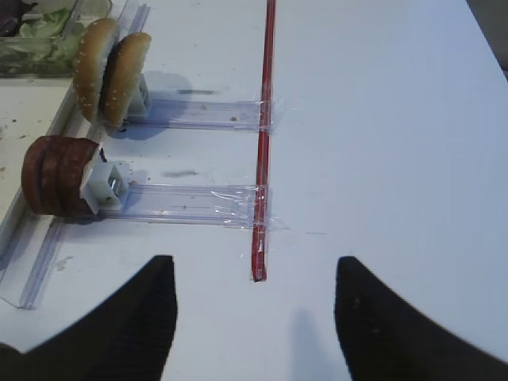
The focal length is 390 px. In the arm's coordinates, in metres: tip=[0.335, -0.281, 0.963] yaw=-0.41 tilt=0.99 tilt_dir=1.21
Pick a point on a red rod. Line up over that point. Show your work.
Red rod: at (259, 248)
Spot straight below the gripper: (272, 376)
Error right in the picture ≈ -0.008 m
Error up in the picture ≈ 0.093 m
Picture right, in the arm's axes = (cos(yaw), sin(yaw)) = (cos(-0.41), sin(-0.41)) = (0.917, -0.399)
Picture up, in the arm's axes = (-sin(yaw), cos(yaw)) = (0.399, 0.917)
Move = error right × picture right + error up × picture up = -0.008 × (0.917, -0.399) + 0.093 × (0.399, 0.917) = (0.030, 0.088) m
Target = tip + move = (0.335, -0.281) + (0.030, 0.088) = (0.365, -0.193) m
Distance to move = √(0.030² + 0.088²) = 0.093 m
Already lined up (within 0.02 m)? 0.093 ≥ 0.02, so no
